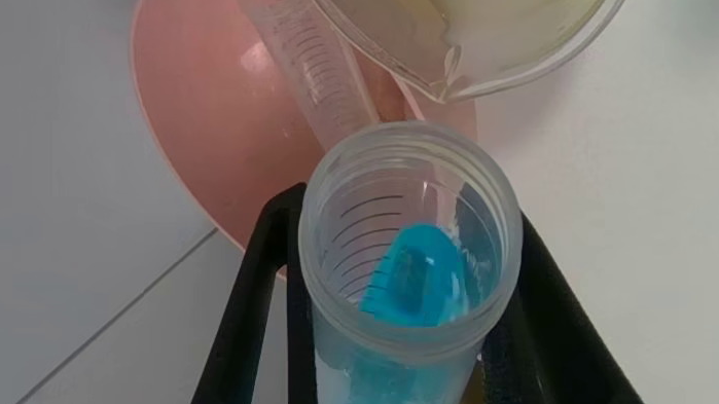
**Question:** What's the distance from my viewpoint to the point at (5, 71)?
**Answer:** 11.5 inches

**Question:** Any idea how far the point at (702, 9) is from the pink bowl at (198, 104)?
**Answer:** 7.9 inches

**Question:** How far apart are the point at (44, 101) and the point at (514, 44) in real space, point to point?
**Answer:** 9.8 inches

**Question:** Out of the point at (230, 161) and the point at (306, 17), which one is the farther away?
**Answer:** the point at (230, 161)

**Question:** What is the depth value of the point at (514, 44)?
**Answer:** 5.9 inches

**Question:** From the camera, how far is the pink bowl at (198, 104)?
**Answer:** 11.8 inches

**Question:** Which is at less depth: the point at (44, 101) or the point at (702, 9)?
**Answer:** the point at (702, 9)

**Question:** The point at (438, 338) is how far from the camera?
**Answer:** 3.8 inches

